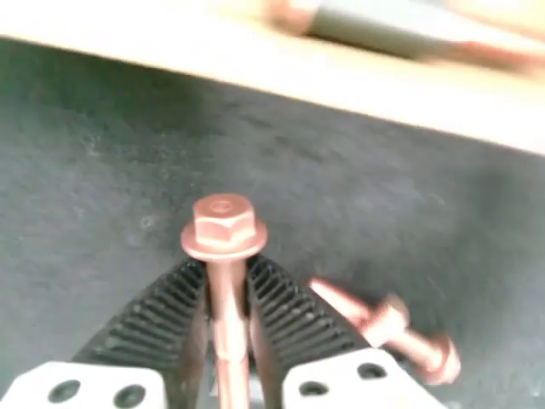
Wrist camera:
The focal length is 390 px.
How far away from the viewer does the spot at (316, 253) sit? -> approximately 0.144 m
From the camera's point of view, is the spot at (105, 206) more than 0.3 m away? Yes or no? -> no
Locate a bolt and estimate the distance from the camera (m). Write 'NOT_FOUND' for anything that's not in the picture. -> (221, 232), 0.100 m
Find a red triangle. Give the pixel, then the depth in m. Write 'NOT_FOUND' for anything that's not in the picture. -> NOT_FOUND
